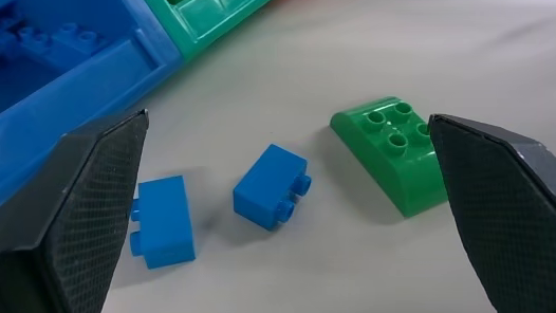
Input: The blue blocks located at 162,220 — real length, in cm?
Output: Best guess, 3.5 centimeters.
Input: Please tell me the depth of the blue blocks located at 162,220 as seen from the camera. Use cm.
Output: The blue blocks located at 162,220 sits about 16.3 centimeters away.
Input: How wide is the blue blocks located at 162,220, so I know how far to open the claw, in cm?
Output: The blue blocks located at 162,220: about 2.0 centimeters.
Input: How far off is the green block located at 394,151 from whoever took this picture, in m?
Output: The camera is 0.186 meters from the green block located at 394,151.
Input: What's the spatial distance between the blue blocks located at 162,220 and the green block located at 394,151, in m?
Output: Close to 0.104 meters.
